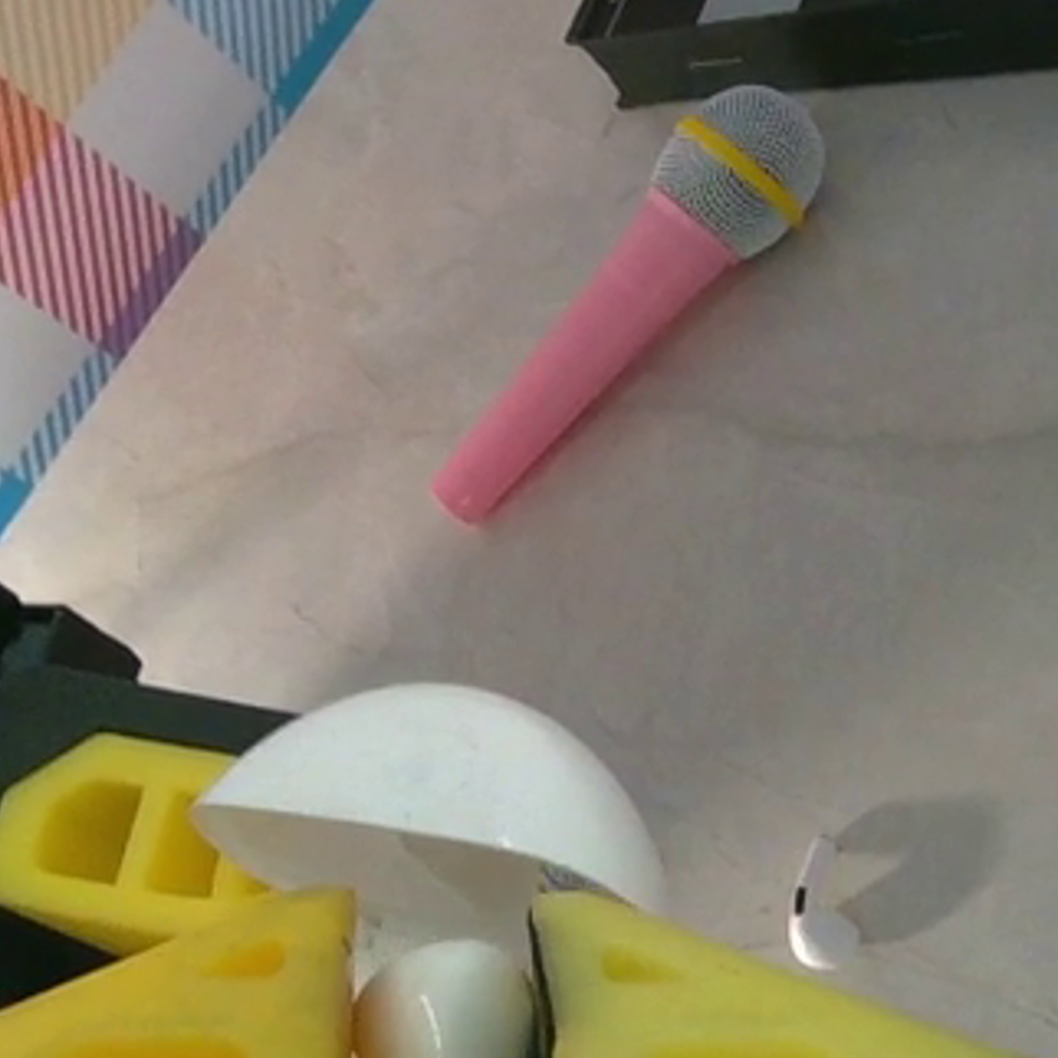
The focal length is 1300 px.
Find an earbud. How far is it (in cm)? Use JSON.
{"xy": [823, 938], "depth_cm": 32.0}
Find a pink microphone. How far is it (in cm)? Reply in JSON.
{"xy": [737, 175], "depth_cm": 40.9}
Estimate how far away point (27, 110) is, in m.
0.668
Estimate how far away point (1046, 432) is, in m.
0.353
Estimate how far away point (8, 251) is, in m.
0.688
